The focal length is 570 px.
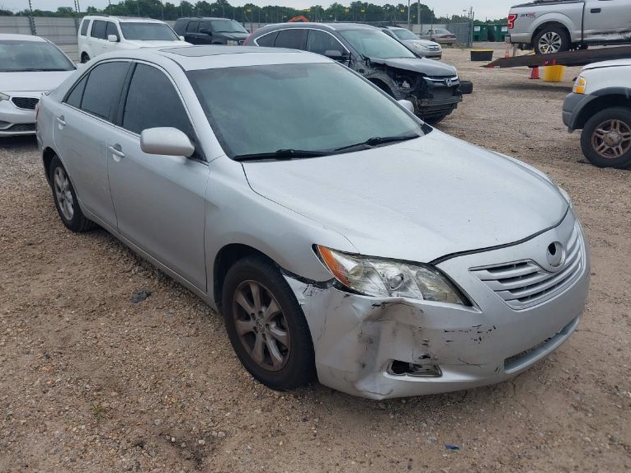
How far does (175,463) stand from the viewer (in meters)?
2.53

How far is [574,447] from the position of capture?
8.43 ft

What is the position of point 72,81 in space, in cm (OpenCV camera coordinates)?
(-206, -131, 486)

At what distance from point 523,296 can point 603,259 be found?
2.45 meters

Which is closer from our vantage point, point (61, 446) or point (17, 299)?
point (61, 446)

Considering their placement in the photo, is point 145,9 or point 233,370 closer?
point 233,370

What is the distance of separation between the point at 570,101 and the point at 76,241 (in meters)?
5.98

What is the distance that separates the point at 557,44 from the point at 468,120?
569cm

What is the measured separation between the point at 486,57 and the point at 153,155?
2348 cm

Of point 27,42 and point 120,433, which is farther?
point 27,42

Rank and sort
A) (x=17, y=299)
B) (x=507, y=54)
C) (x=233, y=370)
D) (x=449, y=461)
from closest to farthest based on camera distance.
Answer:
(x=449, y=461) < (x=233, y=370) < (x=17, y=299) < (x=507, y=54)

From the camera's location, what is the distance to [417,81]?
941cm

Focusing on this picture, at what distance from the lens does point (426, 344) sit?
2.41 m

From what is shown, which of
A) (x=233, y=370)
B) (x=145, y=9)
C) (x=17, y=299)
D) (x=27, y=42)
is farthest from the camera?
(x=145, y=9)

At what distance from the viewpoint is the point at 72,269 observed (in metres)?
4.48

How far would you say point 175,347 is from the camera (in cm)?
343

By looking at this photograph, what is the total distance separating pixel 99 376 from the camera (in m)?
3.15

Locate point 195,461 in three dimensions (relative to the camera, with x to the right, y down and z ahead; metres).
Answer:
(-0.53, 1.00, 2.54)

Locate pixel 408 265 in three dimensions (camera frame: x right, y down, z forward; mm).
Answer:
(390, 123, 2395)

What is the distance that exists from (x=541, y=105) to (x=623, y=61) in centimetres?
556

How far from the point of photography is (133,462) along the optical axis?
2.52 m

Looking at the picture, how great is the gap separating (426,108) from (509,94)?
574 centimetres

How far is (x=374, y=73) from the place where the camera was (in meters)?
9.54
